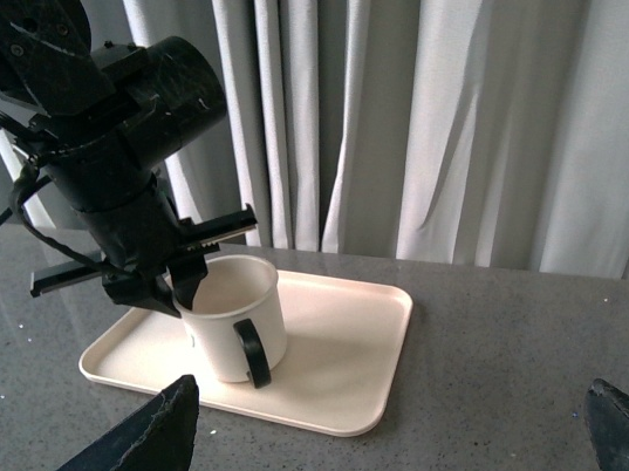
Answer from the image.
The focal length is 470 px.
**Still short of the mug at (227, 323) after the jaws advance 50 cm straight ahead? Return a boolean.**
False

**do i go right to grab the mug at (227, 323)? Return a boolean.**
False

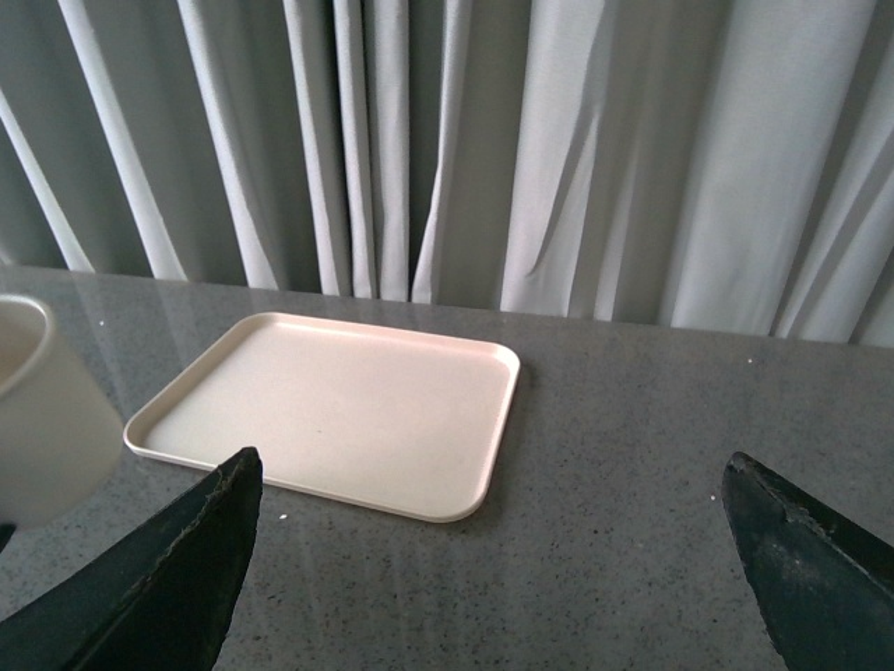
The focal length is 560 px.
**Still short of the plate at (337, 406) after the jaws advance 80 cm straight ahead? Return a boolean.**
False

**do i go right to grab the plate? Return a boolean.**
False

